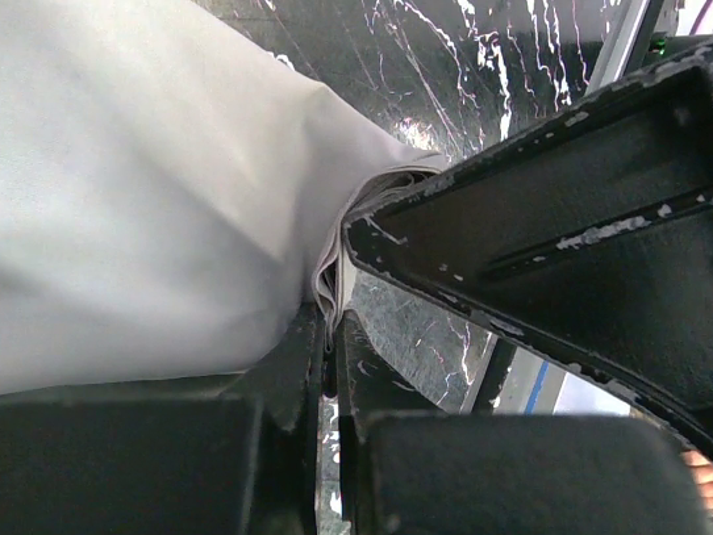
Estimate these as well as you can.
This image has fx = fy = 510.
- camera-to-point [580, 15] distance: 29 cm
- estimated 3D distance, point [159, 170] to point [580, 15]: 28 cm
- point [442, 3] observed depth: 18 cm
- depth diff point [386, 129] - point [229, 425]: 13 cm
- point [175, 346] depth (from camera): 11 cm
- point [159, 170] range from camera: 10 cm
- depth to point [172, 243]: 11 cm
